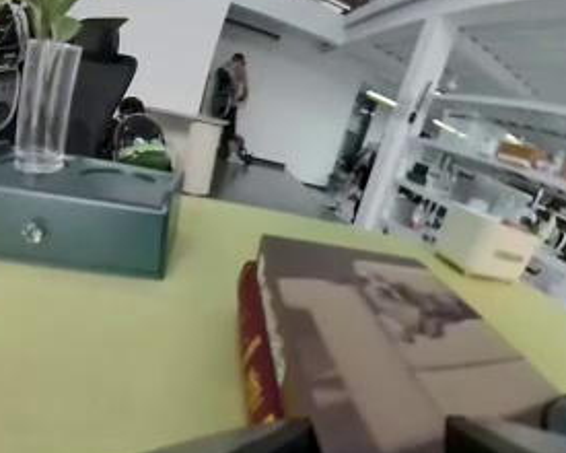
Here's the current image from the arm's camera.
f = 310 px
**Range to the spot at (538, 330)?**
~373 mm

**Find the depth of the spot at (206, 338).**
~245 mm

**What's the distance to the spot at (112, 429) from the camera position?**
~151 mm

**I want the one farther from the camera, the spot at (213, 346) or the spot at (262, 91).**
the spot at (262, 91)

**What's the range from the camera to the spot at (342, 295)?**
~146 mm

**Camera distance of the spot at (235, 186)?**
~3914 mm

